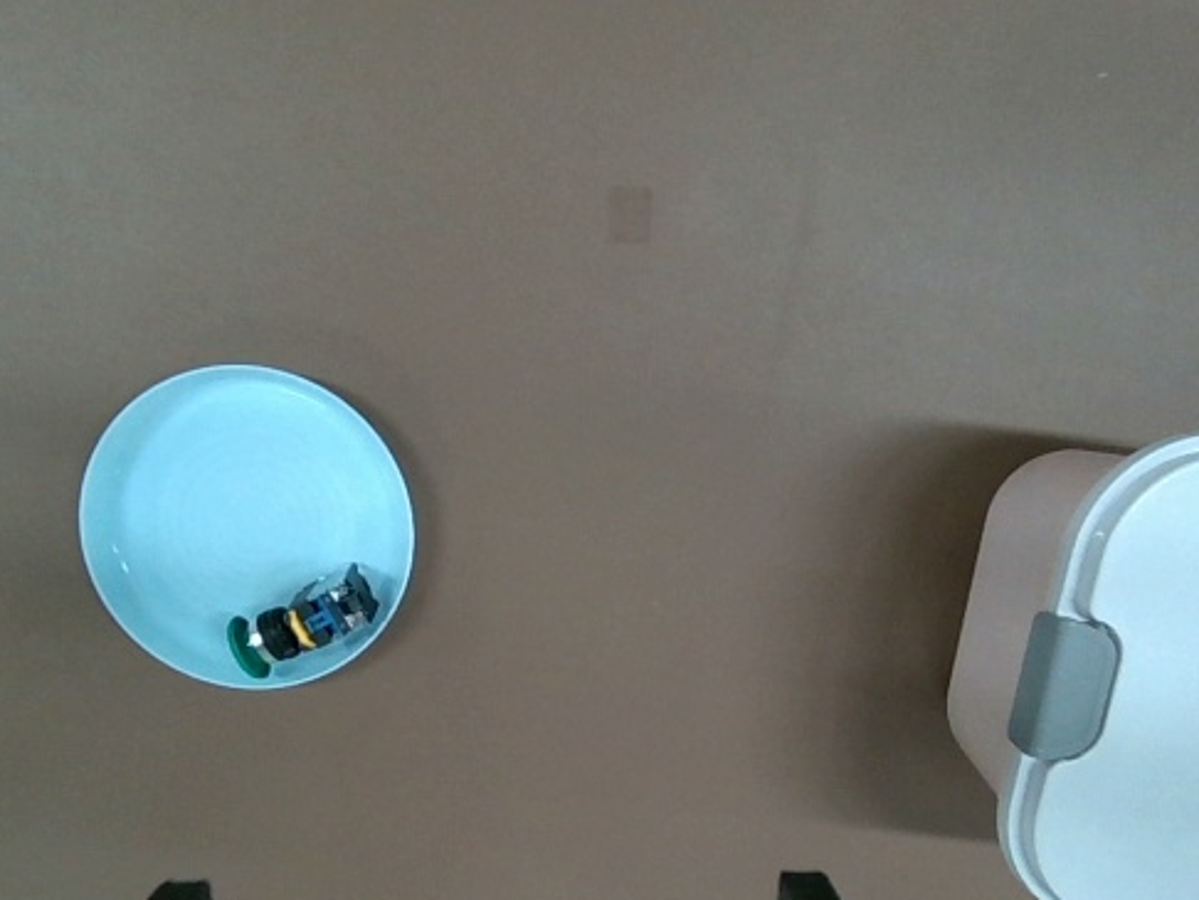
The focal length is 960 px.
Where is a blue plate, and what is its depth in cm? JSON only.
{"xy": [240, 484], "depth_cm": 54.2}
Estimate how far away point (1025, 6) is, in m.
0.501
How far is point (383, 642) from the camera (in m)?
0.564
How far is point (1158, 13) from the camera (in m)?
0.503
